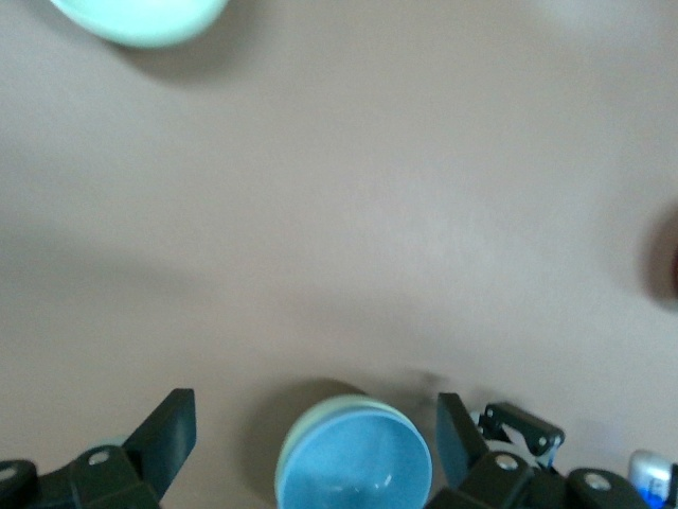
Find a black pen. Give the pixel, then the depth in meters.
I'd need a view that shows the black pen, and this one doesn't.

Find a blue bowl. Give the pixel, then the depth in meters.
[358, 467], 0.385 m

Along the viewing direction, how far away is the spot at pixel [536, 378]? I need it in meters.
Roughly 0.445 m.

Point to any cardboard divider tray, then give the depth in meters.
This photo doesn't show any cardboard divider tray.

